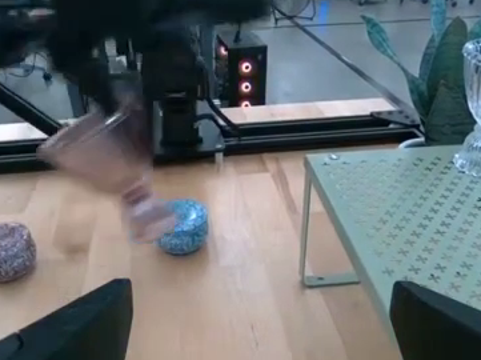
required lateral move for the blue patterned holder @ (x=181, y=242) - left
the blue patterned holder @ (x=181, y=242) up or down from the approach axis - down
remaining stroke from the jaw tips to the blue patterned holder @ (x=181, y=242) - 32.6 centimetres
